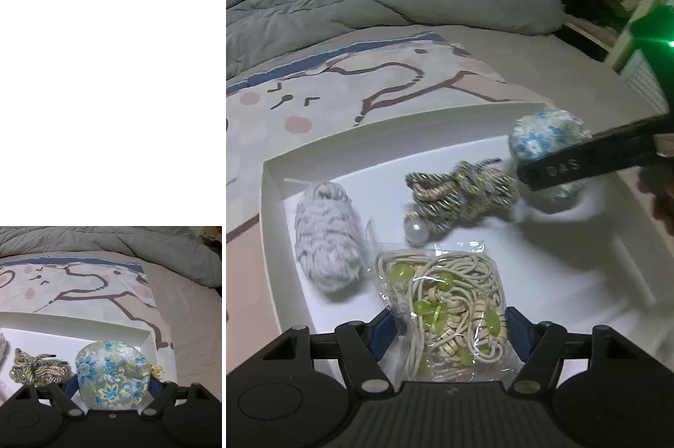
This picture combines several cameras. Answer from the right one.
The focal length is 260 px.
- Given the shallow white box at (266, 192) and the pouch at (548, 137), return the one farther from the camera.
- the pouch
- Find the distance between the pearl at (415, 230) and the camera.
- 18.6 cm
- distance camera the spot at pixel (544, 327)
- 9.6 cm
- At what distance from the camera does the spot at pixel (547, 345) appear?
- 7.9 cm
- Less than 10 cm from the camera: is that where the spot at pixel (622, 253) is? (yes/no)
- no
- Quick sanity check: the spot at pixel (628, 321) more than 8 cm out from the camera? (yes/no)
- yes
